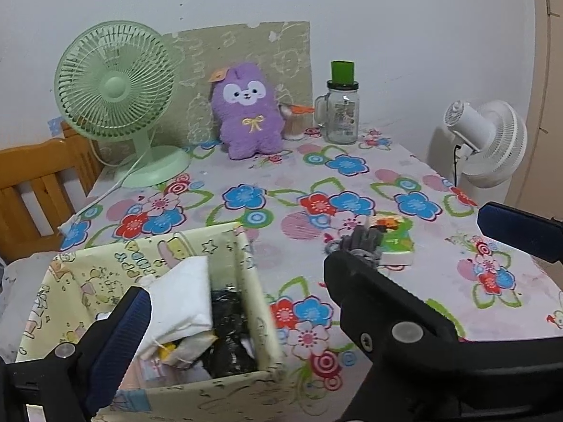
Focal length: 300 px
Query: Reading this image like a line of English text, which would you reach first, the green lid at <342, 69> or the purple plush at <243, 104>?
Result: The purple plush.
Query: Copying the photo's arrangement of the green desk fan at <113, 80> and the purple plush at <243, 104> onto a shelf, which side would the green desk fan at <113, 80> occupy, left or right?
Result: Left.
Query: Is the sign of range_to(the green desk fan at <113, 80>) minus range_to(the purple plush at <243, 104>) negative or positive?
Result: Negative.
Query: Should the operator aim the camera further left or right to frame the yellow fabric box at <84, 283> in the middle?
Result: Left.
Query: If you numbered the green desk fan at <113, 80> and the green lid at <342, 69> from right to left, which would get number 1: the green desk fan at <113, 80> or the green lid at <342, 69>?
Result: The green lid.
